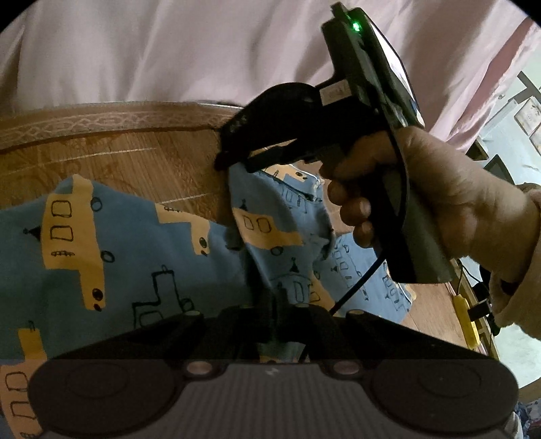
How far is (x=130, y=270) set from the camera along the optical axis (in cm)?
13.3

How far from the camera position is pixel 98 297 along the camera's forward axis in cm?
11.2

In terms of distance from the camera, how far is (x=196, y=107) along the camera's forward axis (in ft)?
0.846

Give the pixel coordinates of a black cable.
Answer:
(358,284)

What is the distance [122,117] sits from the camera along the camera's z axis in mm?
192

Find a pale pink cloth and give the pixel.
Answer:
[169, 50]

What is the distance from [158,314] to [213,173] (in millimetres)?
153

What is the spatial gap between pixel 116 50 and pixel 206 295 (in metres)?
0.231

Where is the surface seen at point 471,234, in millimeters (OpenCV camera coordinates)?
(125, 3, 123)

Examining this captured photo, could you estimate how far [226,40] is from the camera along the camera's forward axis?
0.220m

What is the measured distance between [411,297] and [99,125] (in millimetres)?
487

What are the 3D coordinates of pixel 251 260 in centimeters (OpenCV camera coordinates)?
(-1.8, 2.5, 19.8)

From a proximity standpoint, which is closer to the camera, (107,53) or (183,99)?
(107,53)

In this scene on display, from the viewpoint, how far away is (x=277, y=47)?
0.270 m

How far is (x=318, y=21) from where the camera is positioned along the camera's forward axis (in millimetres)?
247

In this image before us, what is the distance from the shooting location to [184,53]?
8.07 inches

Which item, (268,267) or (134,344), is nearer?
(134,344)

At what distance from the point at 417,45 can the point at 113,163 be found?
1.529ft

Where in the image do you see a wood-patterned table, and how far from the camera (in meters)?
(118, 152), 0.180 meters

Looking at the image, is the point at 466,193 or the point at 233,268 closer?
the point at 466,193
